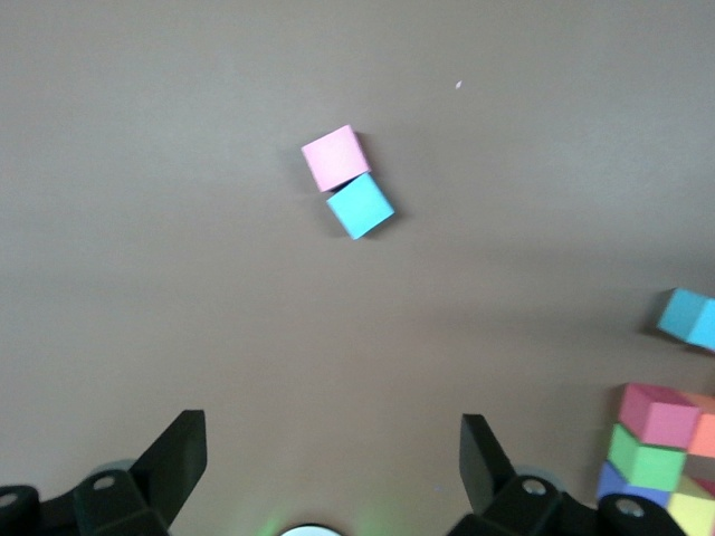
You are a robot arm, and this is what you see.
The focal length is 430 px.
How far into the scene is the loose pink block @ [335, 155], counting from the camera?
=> 20.7 inches or so.
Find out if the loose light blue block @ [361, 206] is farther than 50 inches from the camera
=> No.
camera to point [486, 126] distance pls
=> Somewhere near 22.1 inches.
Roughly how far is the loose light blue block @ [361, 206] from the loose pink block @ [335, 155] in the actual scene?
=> I get 2.7 inches.
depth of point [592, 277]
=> About 23.3 inches from the camera.
